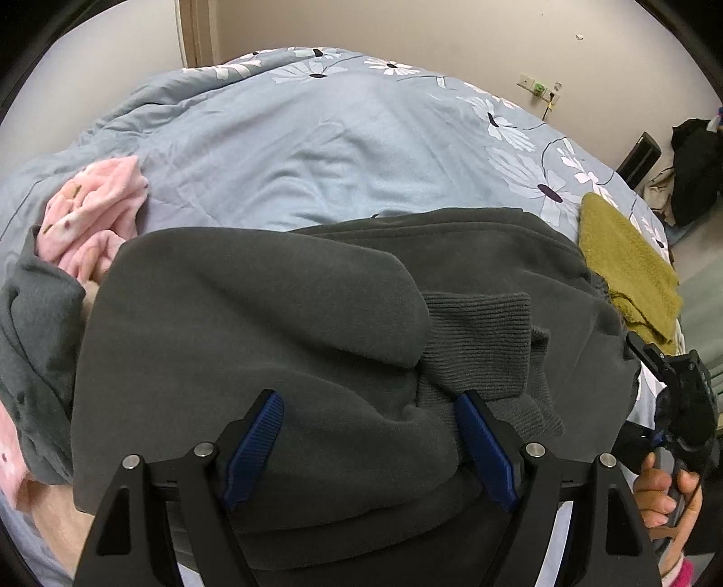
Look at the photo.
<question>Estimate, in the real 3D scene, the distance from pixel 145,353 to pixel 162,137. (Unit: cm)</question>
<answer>51.4cm.</answer>
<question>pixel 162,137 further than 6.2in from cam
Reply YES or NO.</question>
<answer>YES.</answer>
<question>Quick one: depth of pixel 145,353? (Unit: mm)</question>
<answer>109mm.</answer>
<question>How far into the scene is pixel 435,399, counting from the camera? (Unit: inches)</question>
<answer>4.6in.</answer>
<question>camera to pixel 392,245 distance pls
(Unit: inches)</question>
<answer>6.1in.</answer>
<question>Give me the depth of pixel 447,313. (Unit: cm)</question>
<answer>12.3cm.</answer>
